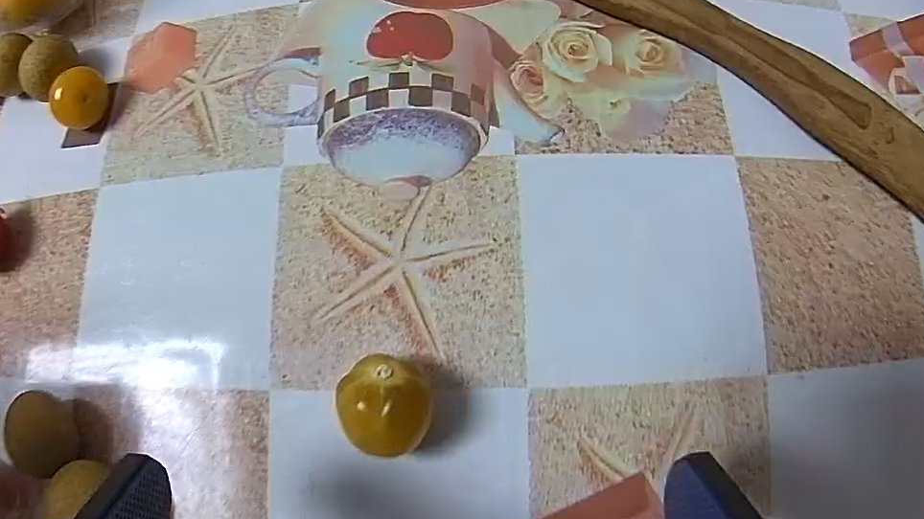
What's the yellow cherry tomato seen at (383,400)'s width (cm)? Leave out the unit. 2.2
